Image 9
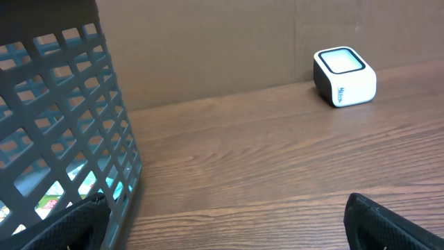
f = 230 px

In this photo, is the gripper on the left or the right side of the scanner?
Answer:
left
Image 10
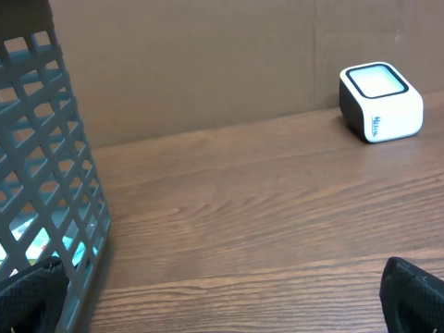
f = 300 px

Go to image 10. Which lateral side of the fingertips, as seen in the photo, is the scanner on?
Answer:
right
